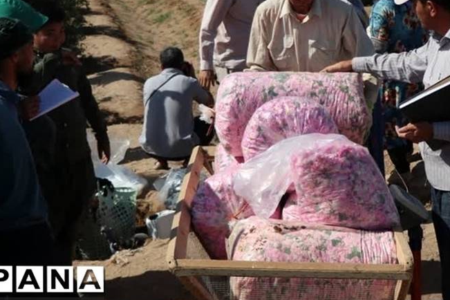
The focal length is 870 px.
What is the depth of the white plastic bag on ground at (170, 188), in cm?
604.3
